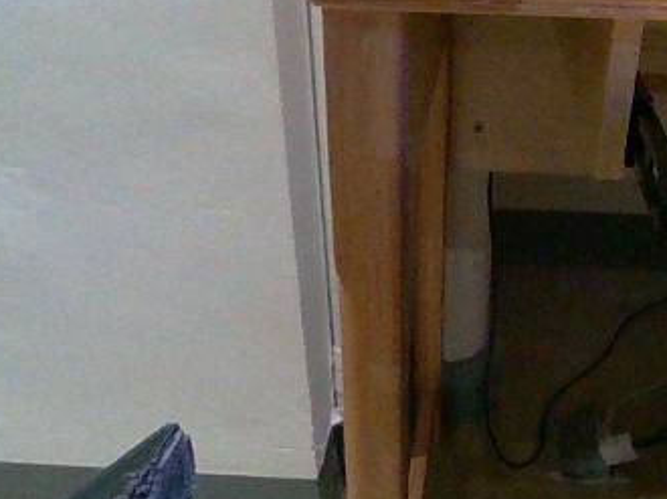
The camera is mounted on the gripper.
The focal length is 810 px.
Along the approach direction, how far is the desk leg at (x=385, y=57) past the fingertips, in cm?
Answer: 29.5 cm more.
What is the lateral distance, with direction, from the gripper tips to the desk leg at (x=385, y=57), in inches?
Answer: 1.3 in to the left, more or less.
